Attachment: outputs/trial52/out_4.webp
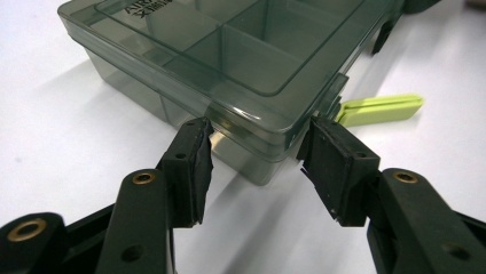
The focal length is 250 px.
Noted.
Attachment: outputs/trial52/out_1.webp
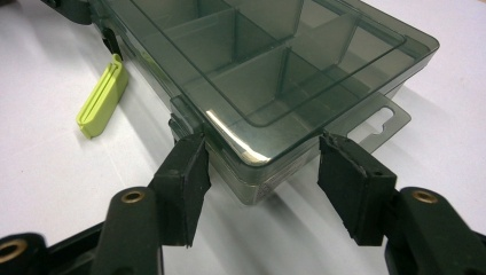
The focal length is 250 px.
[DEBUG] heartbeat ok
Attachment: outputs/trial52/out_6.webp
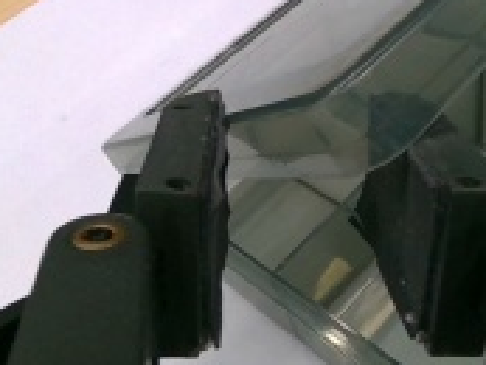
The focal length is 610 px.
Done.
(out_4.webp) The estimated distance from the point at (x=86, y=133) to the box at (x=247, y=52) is 4.0 in.
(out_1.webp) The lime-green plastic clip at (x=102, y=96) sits 5.8 in from the camera.
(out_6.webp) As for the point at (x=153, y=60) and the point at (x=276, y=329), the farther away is the point at (x=153, y=60).
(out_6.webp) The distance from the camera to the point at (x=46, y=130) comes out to 11.1 in.
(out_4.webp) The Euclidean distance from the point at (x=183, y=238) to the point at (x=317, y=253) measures 2.3 in.
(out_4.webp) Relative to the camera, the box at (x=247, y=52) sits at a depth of 4.3 in.
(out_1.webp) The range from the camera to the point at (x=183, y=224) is 2.6 in.
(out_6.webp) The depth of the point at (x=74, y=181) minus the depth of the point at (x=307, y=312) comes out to 4.2 in.
